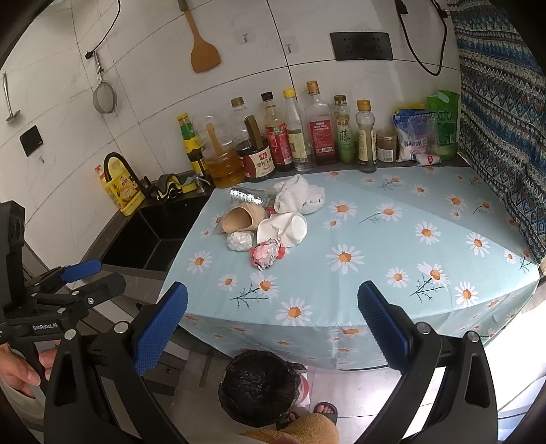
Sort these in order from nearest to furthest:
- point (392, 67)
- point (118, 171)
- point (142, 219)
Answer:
point (392, 67)
point (118, 171)
point (142, 219)

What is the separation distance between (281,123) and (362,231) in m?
0.366

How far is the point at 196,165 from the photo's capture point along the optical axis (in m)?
0.663

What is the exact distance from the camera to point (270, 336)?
14.35 inches

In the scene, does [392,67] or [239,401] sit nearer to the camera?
[392,67]

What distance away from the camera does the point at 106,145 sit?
667mm

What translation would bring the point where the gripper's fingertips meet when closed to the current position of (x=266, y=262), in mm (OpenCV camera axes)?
(-9, 27, 239)

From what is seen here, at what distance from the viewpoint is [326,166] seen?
601 millimetres

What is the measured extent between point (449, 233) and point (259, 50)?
0.657 m

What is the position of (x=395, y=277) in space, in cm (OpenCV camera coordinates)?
(20.9, 8.4, 29.7)

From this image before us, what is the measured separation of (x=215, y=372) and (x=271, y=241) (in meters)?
1.069

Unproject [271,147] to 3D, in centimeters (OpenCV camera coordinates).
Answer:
(0.4, -23.5, 59.0)

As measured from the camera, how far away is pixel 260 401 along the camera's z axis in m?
0.531

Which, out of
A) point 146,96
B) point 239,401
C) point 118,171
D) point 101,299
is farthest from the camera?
point 118,171

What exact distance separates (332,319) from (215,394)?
1075mm

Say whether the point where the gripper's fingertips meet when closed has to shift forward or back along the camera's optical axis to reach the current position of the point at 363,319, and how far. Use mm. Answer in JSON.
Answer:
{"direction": "forward", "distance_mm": 139}

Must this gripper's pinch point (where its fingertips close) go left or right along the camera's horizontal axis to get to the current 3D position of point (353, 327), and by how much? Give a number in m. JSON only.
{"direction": "right", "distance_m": 0.124}

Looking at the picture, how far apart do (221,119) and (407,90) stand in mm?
568

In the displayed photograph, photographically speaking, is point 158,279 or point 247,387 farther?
point 247,387

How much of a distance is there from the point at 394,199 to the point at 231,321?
435 millimetres

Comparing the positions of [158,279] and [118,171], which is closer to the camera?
[158,279]

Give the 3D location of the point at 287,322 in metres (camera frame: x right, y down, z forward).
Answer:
(0.026, 0.149, 0.300)

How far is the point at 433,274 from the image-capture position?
272 mm

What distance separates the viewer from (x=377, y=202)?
43.3 centimetres

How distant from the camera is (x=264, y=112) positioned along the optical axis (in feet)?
1.882

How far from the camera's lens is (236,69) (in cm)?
48.6

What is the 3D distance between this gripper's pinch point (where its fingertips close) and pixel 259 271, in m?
0.263
